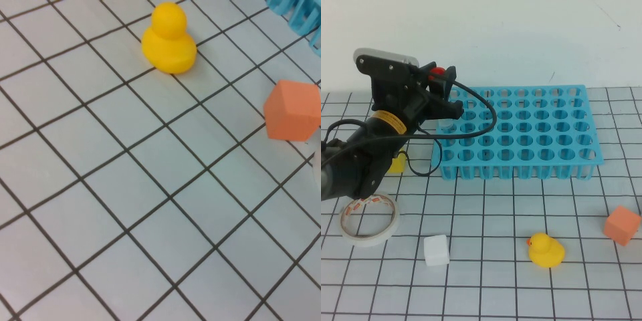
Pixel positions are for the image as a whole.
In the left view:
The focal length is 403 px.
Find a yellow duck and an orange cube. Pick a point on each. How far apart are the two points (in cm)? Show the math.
Yellow duck: at (169, 40), depth: about 33.4 cm
Orange cube: at (294, 110), depth: about 32.3 cm
Gap in the image plane: about 11.7 cm
Depth gap = 33.4 - 32.3 = 1.1 cm
Distance = sqrt(gap in the image plane^2 + depth gap^2) = sqrt(11.7^2 + 1.1^2) = 11.8 cm
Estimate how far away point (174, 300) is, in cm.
26.2
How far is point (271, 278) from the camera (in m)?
0.291
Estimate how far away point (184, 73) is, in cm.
35.7
